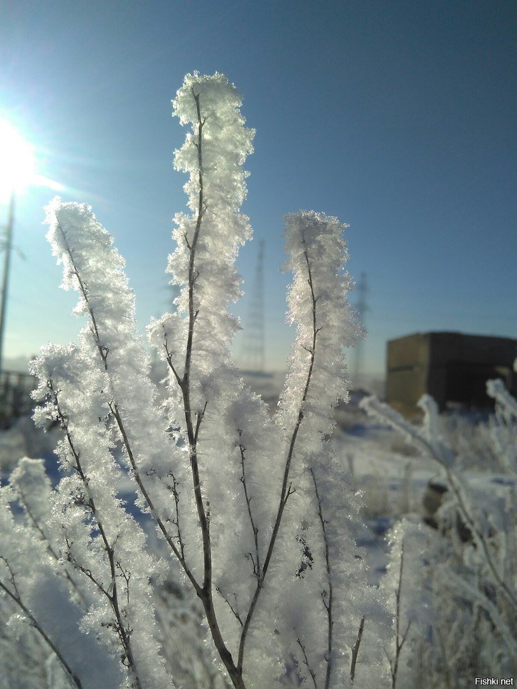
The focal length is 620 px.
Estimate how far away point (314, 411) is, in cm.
29.4
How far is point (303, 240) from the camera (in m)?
0.296
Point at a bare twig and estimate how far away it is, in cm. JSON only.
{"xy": [285, 474], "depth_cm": 28.1}
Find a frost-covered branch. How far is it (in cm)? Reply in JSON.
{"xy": [356, 649], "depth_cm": 29.3}
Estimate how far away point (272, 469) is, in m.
0.295
